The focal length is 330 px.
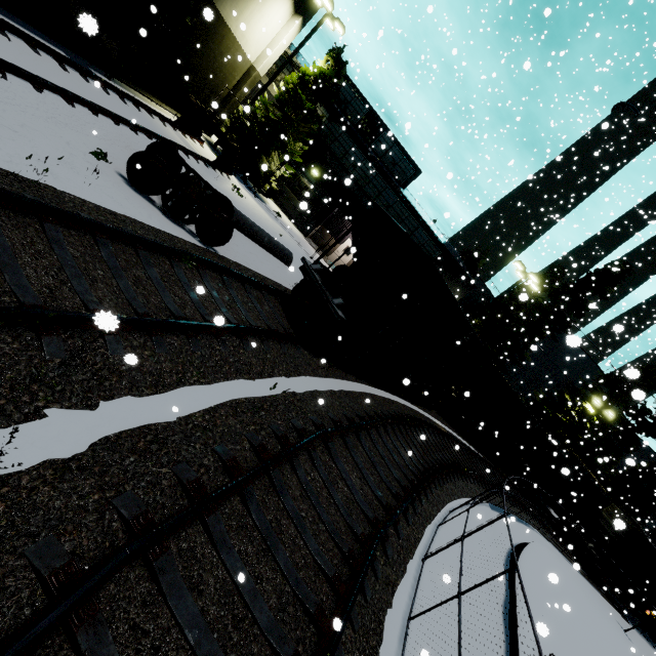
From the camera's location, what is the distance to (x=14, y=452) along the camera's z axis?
114 inches

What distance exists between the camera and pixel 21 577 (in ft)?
7.75

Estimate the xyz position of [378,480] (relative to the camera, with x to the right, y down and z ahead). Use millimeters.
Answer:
(1224, 3671, 7910)

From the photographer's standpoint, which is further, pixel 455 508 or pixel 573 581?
pixel 573 581

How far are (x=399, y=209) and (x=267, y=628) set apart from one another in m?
25.9

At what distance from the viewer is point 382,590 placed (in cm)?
546

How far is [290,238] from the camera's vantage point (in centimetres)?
2102

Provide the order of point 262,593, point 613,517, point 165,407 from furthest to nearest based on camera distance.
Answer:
point 613,517, point 165,407, point 262,593

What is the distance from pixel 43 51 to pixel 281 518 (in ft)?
43.5

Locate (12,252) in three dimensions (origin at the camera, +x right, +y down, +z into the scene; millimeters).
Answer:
(-3919, -937, 4078)

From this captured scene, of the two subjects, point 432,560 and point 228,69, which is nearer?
point 432,560

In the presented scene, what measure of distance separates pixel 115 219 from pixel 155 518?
568 cm

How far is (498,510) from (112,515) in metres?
20.2

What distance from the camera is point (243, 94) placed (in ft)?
69.5

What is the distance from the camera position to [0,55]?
7117 mm

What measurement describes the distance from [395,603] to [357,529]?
51.4 inches

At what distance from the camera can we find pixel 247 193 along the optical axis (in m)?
19.7

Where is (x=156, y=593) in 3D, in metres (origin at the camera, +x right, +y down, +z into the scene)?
(-1.54, 2.39, 2.95)

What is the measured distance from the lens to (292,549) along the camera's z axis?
4484mm

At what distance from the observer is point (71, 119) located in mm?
7875

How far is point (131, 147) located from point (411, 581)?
1323cm

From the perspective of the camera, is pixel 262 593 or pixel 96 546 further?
pixel 262 593

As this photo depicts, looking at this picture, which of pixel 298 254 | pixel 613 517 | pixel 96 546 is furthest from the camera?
pixel 613 517
